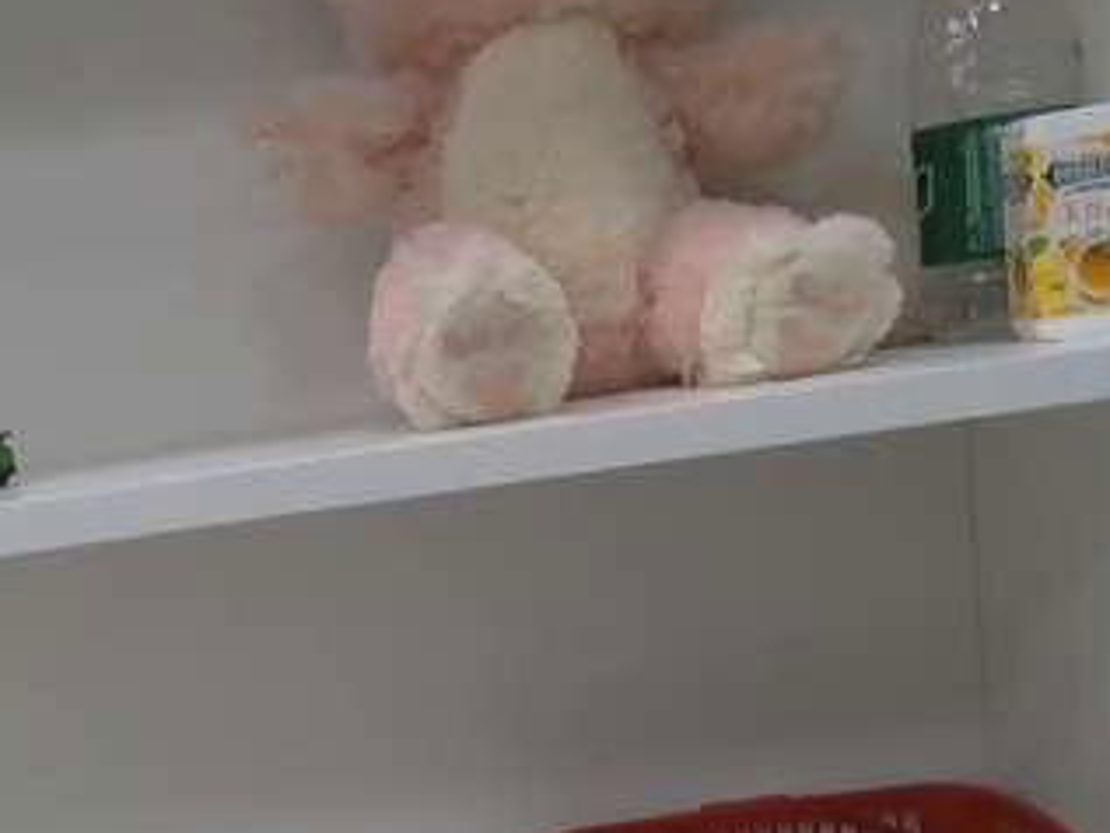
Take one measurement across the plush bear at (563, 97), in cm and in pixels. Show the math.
Physical size ~ 21.7 cm
Endpoints: (291, 175), (800, 30)
Size in pixels = sqrt((800 - 291)**2 + (175 - 30)**2) = 529 px
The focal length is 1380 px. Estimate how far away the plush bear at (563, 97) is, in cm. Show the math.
Distance = focal length * physical size / size in pixels = 1380 * 21.7 / 529 = 56.6 cm
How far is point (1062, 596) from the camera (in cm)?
61.1
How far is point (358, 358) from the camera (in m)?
0.692
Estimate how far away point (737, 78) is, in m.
0.566
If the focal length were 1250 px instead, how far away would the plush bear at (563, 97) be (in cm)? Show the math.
Distance = focal length * physical size / size in pixels = 1250 * 21.7 / 529 = 51.3 cm
